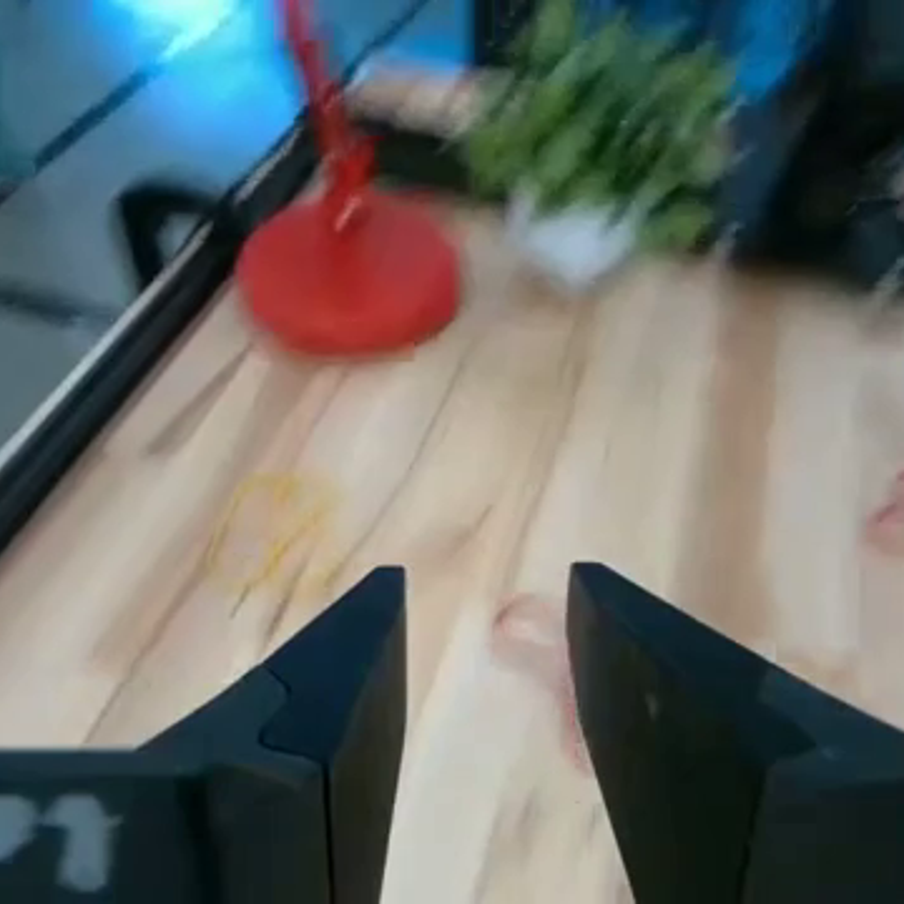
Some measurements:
Centering the claw on the small potted plant means moving it 8.7cm to the right and 6.9cm up.
The small potted plant sits 45.1cm from the camera.
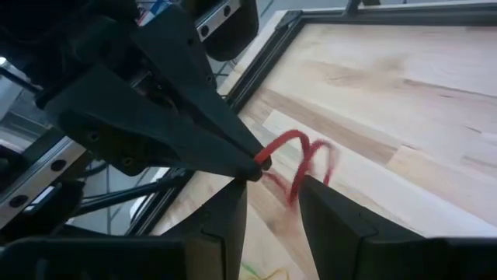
Centering the claw on the black frame rail means moving it 28.6cm to the right and 9.7cm up.
The black frame rail sits 33.5cm from the camera.
